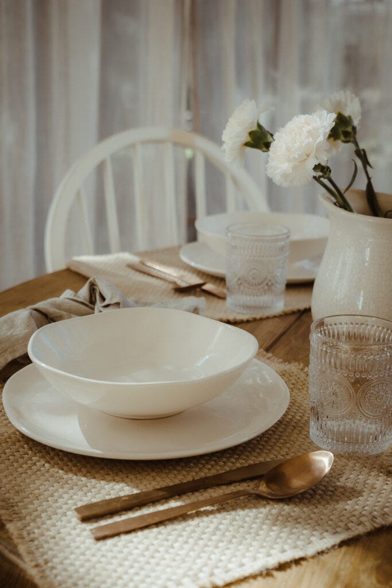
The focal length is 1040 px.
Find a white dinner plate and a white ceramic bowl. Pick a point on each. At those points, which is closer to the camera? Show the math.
White dinner plate: at (217, 263), depth ≈ 136.2 cm
White ceramic bowl: at (142, 360), depth ≈ 96.3 cm
Comparison: 96.3 < 136.2
Closer to the camera: white ceramic bowl
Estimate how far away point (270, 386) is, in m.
0.926
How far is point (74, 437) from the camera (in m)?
0.827
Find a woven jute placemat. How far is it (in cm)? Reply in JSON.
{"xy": [166, 291], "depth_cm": 127.8}
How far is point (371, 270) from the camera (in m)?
1.011
